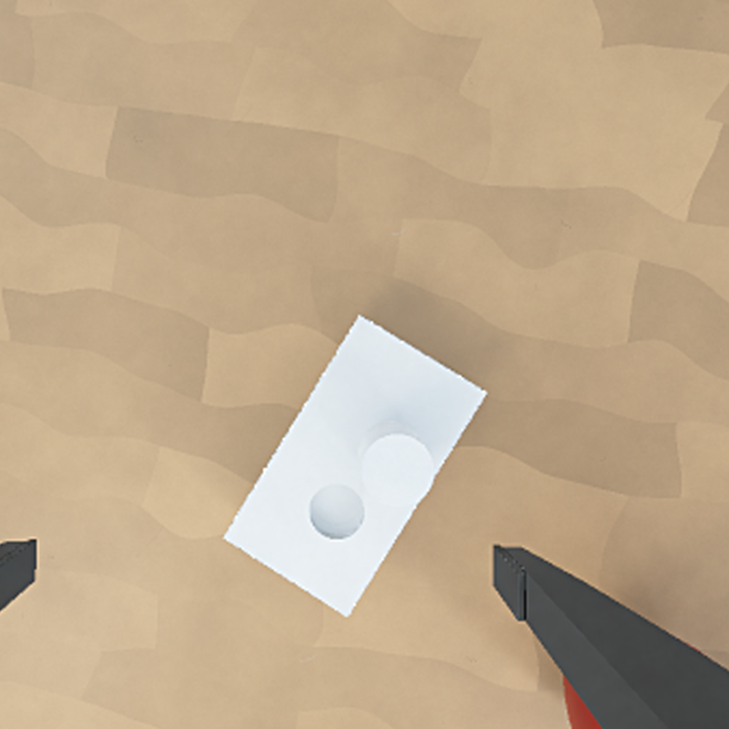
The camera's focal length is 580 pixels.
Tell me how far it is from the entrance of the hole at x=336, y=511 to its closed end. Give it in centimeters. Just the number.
0.7
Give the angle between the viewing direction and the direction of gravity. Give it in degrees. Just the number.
3
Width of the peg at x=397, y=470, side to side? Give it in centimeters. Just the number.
2.9
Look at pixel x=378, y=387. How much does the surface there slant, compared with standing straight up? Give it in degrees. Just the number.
90
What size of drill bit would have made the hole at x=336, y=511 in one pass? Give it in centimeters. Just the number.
2.6
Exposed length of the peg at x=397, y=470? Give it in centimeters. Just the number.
3.7
